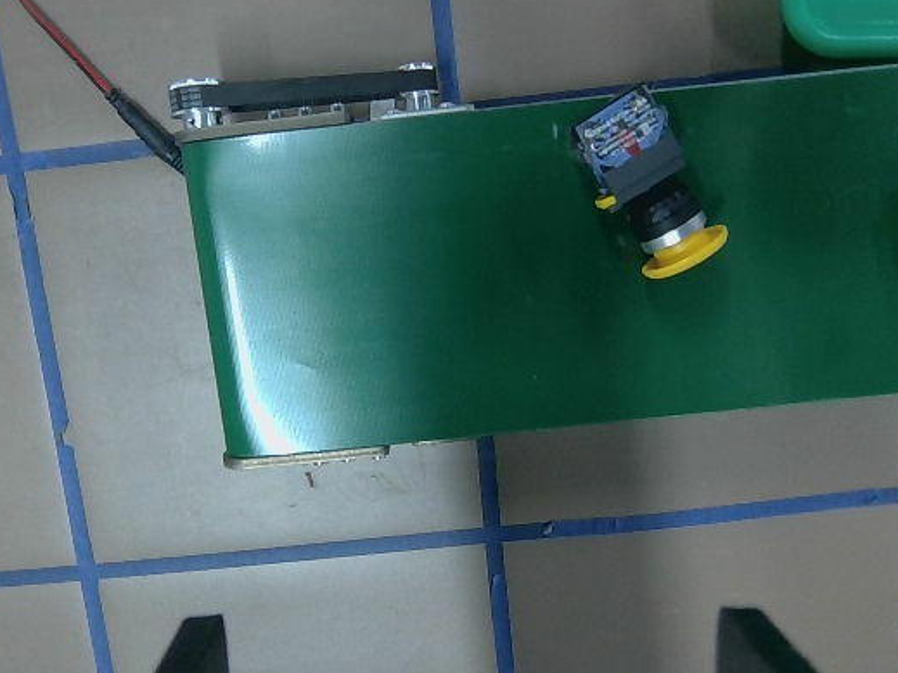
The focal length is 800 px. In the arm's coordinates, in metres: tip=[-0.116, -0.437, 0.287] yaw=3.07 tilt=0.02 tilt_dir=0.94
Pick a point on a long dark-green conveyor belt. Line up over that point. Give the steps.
Long dark-green conveyor belt: pixel (419, 277)
Spot straight below the gripper: (438, 402)
Error right in the picture: about -0.007 m
Error up in the picture: about 0.059 m
Picture right, in the arm's axes = (cos(yaw), sin(yaw)) = (cos(3.07), sin(3.07)) = (-0.997, 0.072)
Picture up, in the arm's axes = (-sin(yaw), cos(yaw)) = (-0.072, -0.997)
Move = error right * picture right + error up * picture up = -0.007 * (-0.997, 0.072) + 0.059 * (-0.072, -0.997) = (0.003, -0.059) m
New position = tip + move = (-0.116, -0.437) + (0.003, -0.059) = (-0.113, -0.496) m
Distance to move = sqrt(0.003^2 + (-0.059)^2) = 0.059 m
Lined up to begin with (within 0.02 m)? 0.059 >= 0.02, so no
